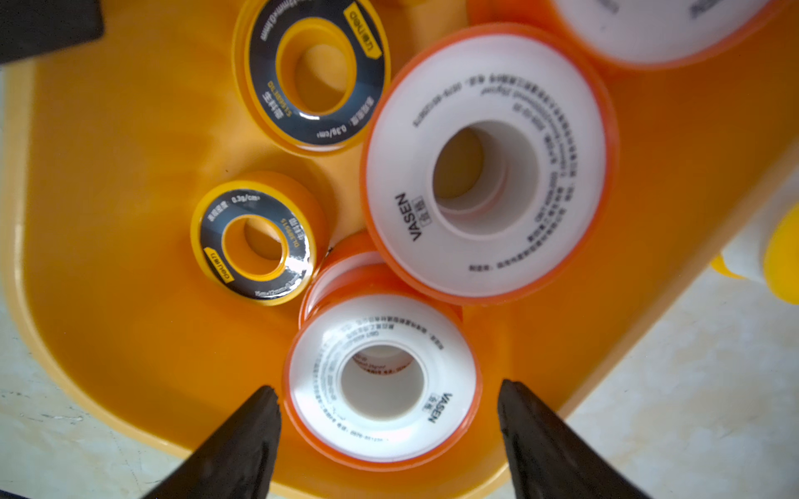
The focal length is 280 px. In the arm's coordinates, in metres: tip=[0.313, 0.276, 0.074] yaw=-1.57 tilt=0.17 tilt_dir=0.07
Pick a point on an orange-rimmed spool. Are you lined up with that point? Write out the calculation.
Orange-rimmed spool: pixel (450, 371)
Going straight down, the gripper lands at: (393, 366)
Error right in the picture ≈ 0.021 m
Error up in the picture ≈ 0.004 m
Picture right, in the arm's axes = (cos(yaw), sin(yaw)) = (cos(-1.57), sin(-1.57)) = (0.001, -1.000)
Picture up, in the arm's axes = (-sin(yaw), cos(yaw)) = (1.000, 0.001)
Move = error right × picture right + error up × picture up = 0.021 × (0.001, -1.000) + 0.004 × (1.000, 0.001) = (0.004, -0.021) m
Goal = tip + move = (0.313, 0.276) + (0.004, -0.021) = (0.317, 0.255) m
Distance to move = √(0.004² + (-0.021)²) = 0.021 m
Lined up (within 0.02 m)? 0.021 ≥ 0.02, so no
